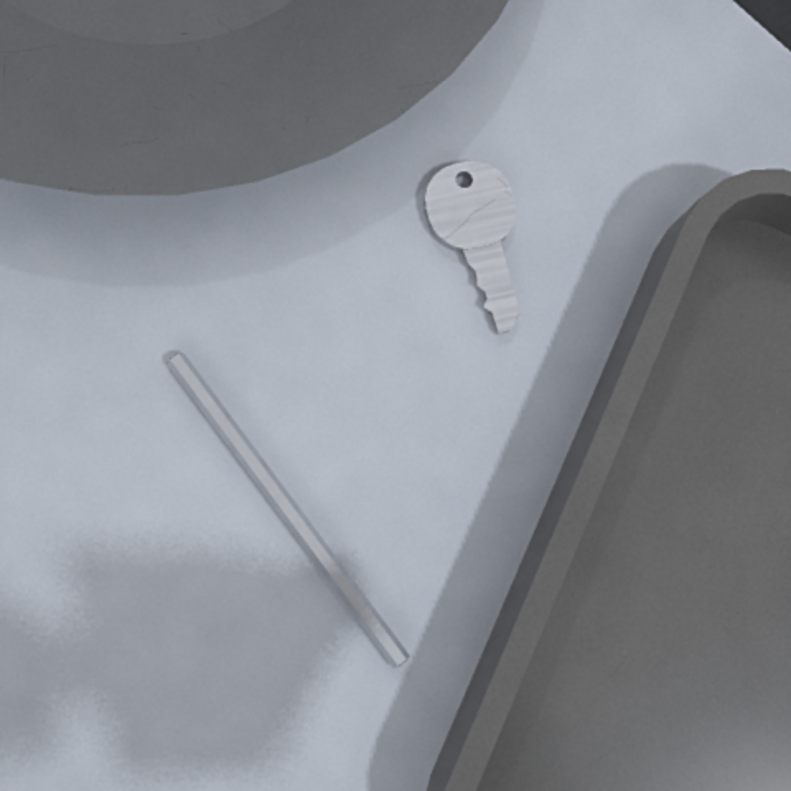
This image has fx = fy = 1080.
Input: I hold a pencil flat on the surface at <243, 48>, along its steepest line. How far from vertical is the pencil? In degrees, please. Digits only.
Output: 67
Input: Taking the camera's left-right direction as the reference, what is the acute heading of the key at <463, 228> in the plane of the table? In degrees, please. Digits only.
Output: 76
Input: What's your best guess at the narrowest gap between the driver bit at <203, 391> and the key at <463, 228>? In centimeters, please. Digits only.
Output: 5.8
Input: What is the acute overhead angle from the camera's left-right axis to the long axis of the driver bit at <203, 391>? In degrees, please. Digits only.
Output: 53
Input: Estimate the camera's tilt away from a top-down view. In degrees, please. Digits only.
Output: 11
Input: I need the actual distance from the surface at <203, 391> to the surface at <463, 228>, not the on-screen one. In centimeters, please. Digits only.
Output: 6.8
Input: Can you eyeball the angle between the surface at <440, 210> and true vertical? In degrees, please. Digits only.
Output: 90
